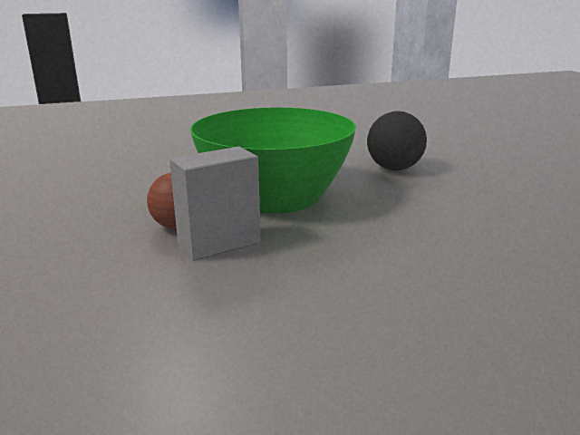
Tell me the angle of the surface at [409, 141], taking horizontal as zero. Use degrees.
76
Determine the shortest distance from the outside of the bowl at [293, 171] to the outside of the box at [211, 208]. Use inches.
0.2
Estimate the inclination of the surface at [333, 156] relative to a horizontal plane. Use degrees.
72
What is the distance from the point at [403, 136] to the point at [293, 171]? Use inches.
5.7
